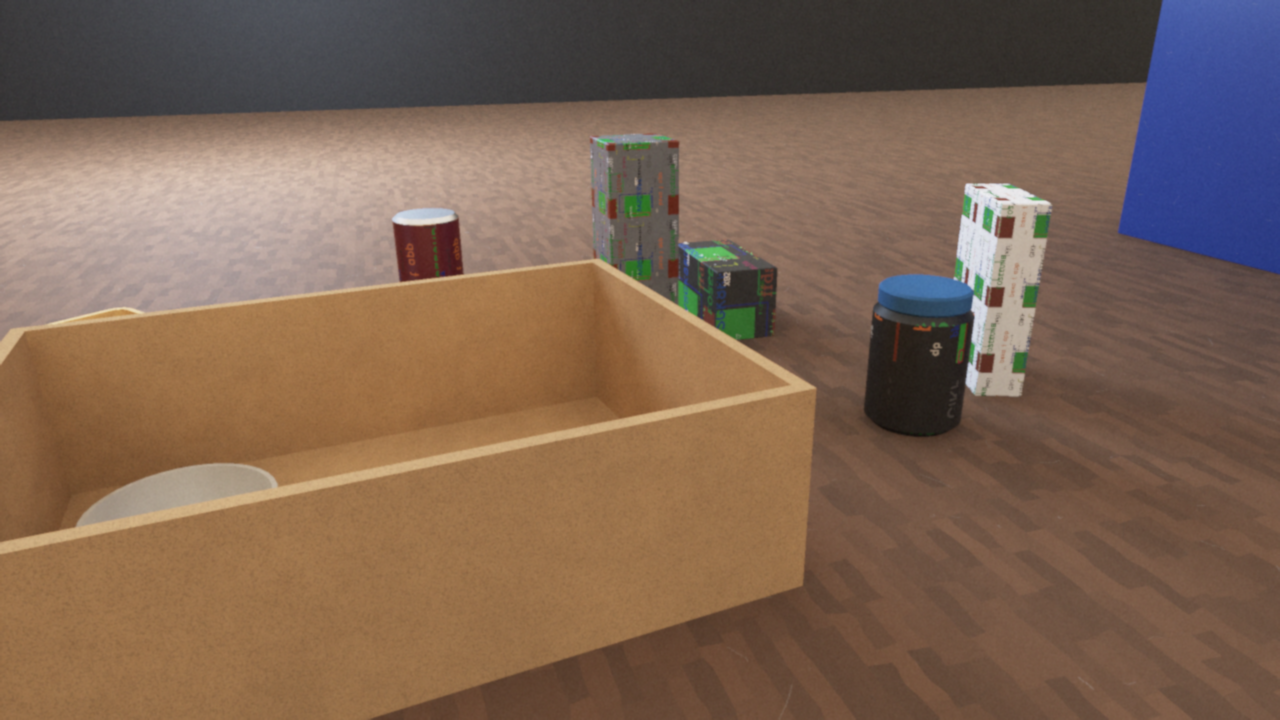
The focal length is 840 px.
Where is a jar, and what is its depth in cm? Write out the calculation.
Pixel: (919, 354)
Edges: (908, 435), (928, 275)
Apparent size = √((928 - 908)² + (435 - 275)²) = 161 px
Actual size ≈ 12.2 cm
Distance = focal length · actual size / apparent size = 840 · 12.2 / 161 = 63.7 cm
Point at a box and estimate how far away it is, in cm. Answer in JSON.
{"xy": [728, 288], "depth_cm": 83.2}
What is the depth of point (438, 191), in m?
1.707
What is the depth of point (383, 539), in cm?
35.8
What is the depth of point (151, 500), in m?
0.526
